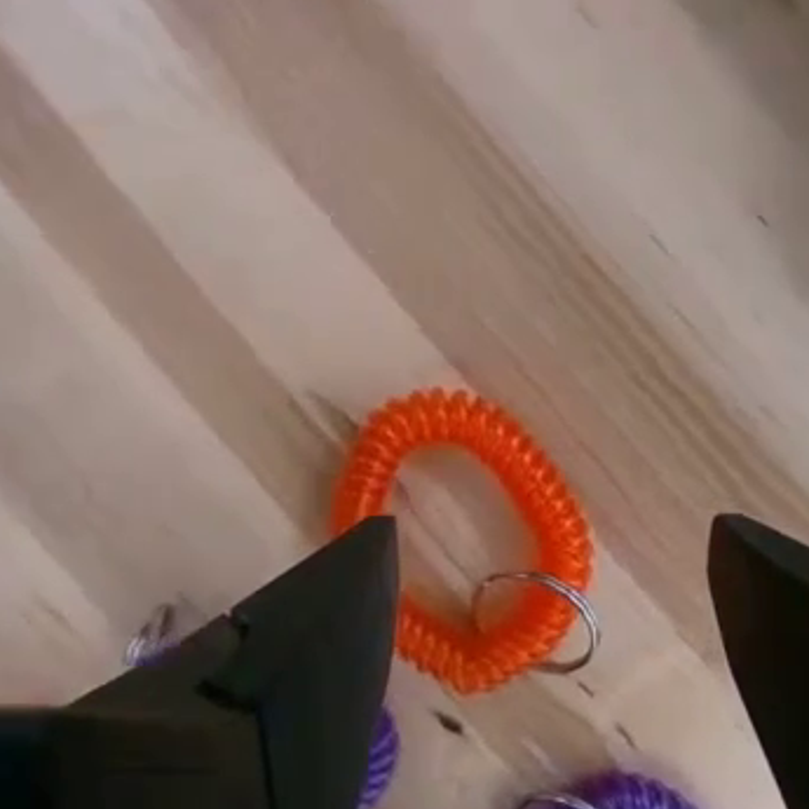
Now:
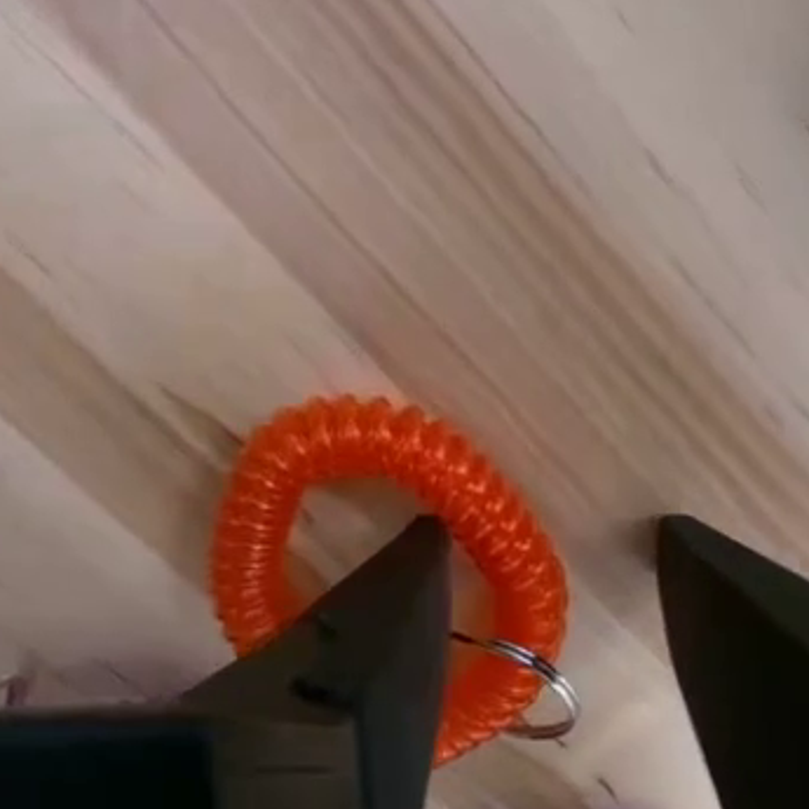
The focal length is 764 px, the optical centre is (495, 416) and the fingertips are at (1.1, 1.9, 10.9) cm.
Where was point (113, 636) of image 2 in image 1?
[248, 581]
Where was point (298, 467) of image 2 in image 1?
[397, 446]
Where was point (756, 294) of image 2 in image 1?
[731, 329]
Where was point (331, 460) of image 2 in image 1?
[422, 440]
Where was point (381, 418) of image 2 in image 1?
[460, 406]
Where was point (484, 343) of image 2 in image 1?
[536, 361]
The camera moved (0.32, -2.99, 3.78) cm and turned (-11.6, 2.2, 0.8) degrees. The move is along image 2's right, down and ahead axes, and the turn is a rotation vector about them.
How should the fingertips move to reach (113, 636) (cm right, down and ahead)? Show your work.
Match in image 1: (248, 581)
Lens distortion: small
Without the rotation = (248, 581) rotated by (11.6, -2.2, -0.8) degrees = (222, 428)
Shift in y = 428 - 636 = -208 px
Pixels from centre = 428 - 416 = 12 px
Depth = (focal length * move down - pixels from centre * move ahead) / shift = (764 * (-2.99) - 12 * 3.78) / (-208) = (-2284.36 - 45.36) / (-208) = -2329.72 / (-208) = 11.2 cm
Right of the camera = (x - centre x) * depth / focal length = (113 - 495) * 11.2 / 764 = -5.6 cm
Down from the camera = (y - centre y) * depth / focal length = (636 - 416) * 11.2 / 764 = 3.2 cm
Offset = (right, down, depth) - fingertips = (-5.6, 3.2, 11.2) - (1.1, 1.9, 10.9) = (-6.7, 1.3, 0.3) cm
Between the fingers? no
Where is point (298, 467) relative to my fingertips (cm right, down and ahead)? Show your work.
Match in image 1: (397, 446)
Lens distortion: small
Without the rotation = (397, 446) rotated by (11.6, -2.2, -0.8) degrees = (365, 292)
Shift in y = 292 - 467 = -175 px
Pixels from centre = 292 - 416 = -124 px
Depth = (focal length * move down - pixels from centre * move ahead) / shift = (764 * (-2.99) - (-124) * 3.78) / (-175) = (-2284.36 - (-468.72)) / (-175) = -1815.64 / (-175) = 10.4 cm
Right of the camera = (x - centre x) * depth / focal length = (298 - 495) * 10.4 / 764 = -2.7 cm
Down from the camera = (y - centre y) * depth / focal length = (467 - 416) * 10.4 / 764 = 0.7 cm
Offset = (right, down, depth) - fingertips = (-2.7, 0.7, 10.4) - (1.1, 1.9, 10.9) = (-3.8, -1.2, -0.5) cm
Between the fingers? maybe
